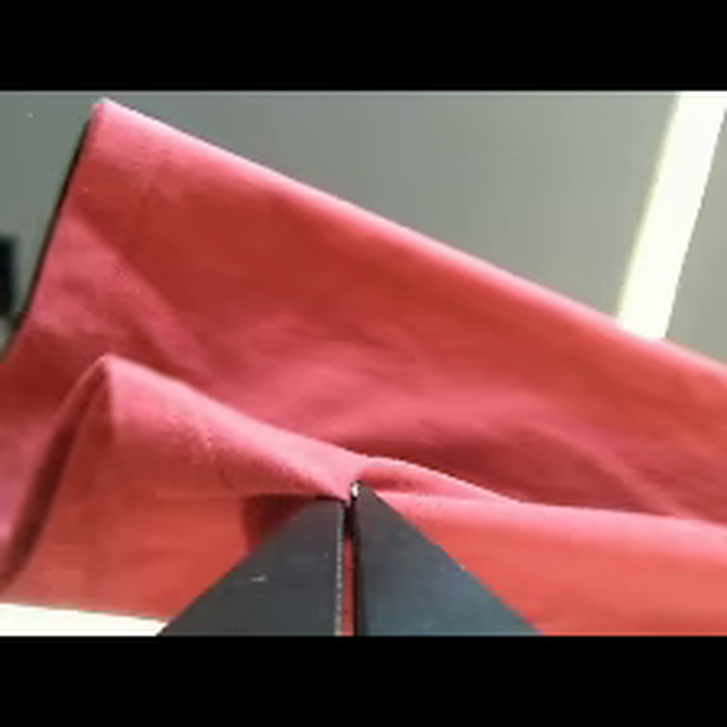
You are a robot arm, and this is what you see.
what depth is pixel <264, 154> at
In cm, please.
Its depth is about 26.5 cm.
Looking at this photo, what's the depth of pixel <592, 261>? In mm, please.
321 mm or so.
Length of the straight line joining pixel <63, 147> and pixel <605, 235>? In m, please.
0.213 m or so.
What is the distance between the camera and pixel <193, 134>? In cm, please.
25.6 cm, roughly.
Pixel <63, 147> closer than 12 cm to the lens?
No
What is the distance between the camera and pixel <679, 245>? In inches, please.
I'd say 13.3 in.
